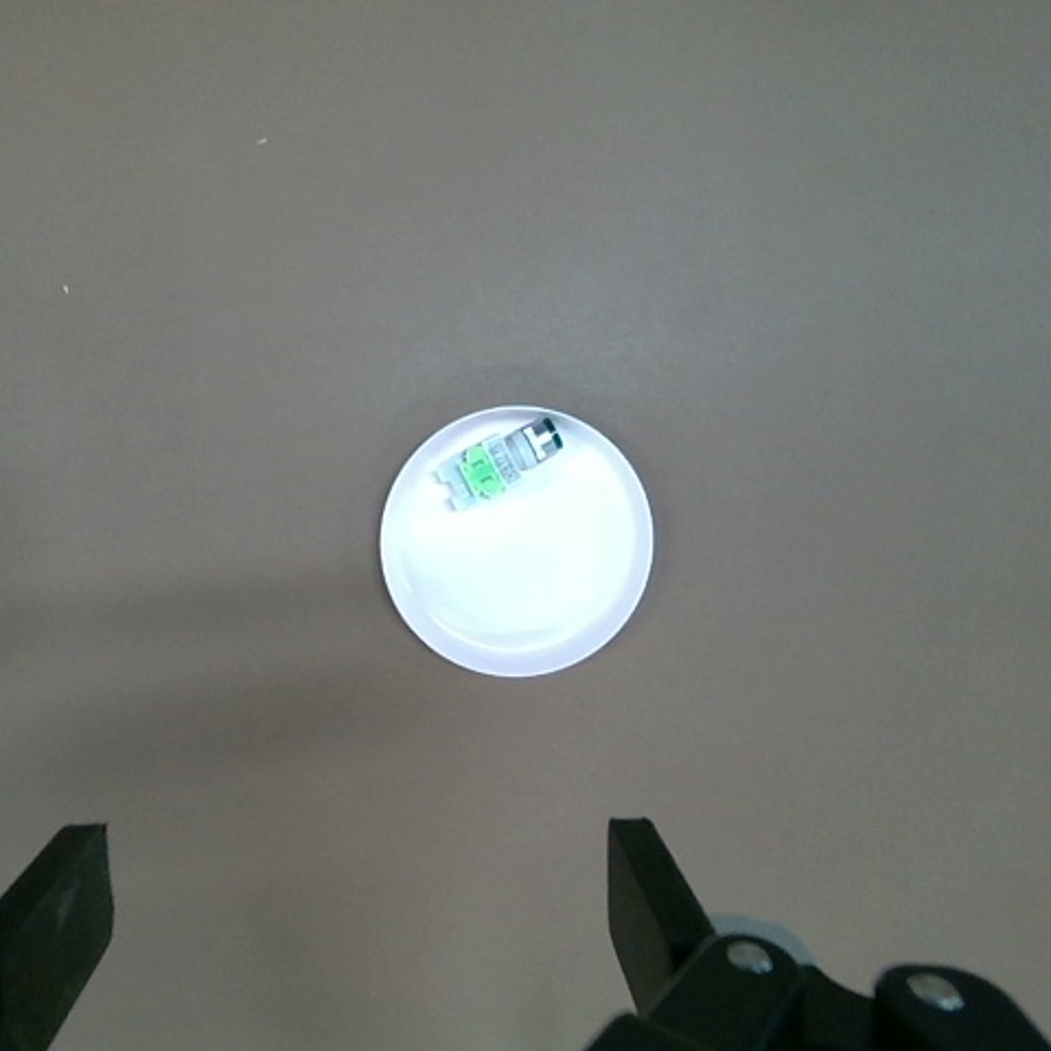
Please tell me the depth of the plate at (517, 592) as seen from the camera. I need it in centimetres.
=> Looks like 59.2 cm.
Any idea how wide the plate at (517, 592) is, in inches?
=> Probably around 7.3 in.
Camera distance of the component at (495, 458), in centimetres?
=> 55.5 cm, roughly.
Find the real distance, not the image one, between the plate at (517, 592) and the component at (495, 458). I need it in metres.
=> Approximately 0.099 m.
